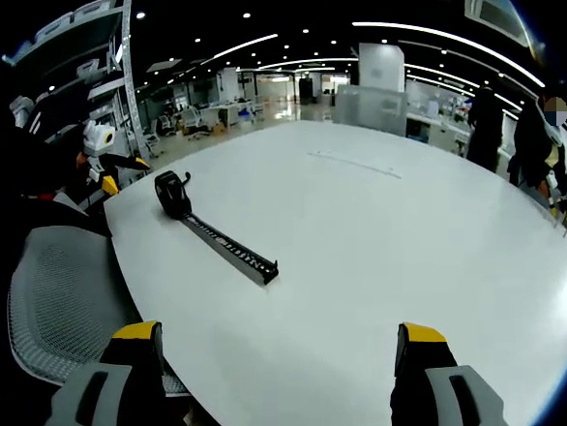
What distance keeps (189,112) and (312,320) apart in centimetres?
508.9

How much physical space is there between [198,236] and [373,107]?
1.20 metres

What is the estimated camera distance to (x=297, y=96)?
521.5 cm

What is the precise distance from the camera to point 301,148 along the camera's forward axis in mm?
586

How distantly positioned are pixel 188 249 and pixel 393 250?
29.2 cm

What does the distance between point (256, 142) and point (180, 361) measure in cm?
65.5

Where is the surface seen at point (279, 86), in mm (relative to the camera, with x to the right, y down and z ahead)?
(-118, -3786, 5304)

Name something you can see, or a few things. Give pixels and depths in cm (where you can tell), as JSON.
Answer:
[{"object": "case", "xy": [171, 193], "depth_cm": 35.2}, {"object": "grey mesh chair", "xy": [60, 297]}]

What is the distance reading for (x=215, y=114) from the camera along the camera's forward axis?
154.68 inches

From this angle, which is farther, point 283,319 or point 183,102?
point 183,102

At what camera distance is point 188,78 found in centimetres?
454.8

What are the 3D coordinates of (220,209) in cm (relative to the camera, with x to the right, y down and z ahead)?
(-11.3, -0.7, 35.5)

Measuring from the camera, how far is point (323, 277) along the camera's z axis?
22.6 centimetres

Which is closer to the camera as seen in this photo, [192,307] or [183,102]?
[192,307]

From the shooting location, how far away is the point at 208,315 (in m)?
0.19

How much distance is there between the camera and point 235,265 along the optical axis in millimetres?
249

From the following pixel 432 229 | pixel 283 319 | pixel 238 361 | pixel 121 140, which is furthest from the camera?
pixel 121 140

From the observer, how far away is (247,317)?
0.624 feet
